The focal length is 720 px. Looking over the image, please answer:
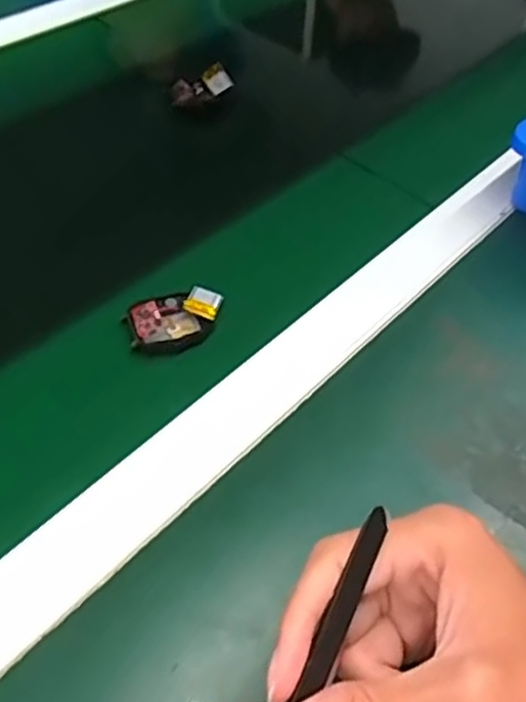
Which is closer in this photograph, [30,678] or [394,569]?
[394,569]

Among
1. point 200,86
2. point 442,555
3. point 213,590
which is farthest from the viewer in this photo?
point 200,86

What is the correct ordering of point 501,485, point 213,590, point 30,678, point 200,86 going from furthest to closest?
1. point 200,86
2. point 501,485
3. point 213,590
4. point 30,678

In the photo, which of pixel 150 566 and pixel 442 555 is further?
pixel 150 566

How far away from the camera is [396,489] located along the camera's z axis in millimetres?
371

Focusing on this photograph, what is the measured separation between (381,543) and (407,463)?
120 mm

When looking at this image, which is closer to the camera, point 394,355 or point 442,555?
point 442,555

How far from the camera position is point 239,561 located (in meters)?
0.348

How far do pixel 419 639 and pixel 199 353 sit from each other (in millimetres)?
209

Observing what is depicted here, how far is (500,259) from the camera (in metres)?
0.509

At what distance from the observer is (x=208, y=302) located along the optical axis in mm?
432

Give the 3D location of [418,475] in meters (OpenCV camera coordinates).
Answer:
(0.080, 0.063, 0.378)

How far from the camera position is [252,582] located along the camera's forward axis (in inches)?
13.59

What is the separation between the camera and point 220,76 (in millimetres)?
585

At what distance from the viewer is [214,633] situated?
33.5 centimetres

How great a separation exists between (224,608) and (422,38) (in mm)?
2056

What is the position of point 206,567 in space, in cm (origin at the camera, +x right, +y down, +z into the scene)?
(-2.6, 9.9, 34.5)

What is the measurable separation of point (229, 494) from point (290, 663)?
0.120 meters

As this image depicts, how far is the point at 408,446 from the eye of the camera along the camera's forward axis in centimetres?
38.7

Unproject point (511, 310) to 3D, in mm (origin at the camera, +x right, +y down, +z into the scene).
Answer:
(167, -28, 481)

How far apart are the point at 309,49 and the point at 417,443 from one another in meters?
2.049

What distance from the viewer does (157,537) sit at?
34.8cm

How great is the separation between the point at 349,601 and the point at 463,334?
0.232 metres
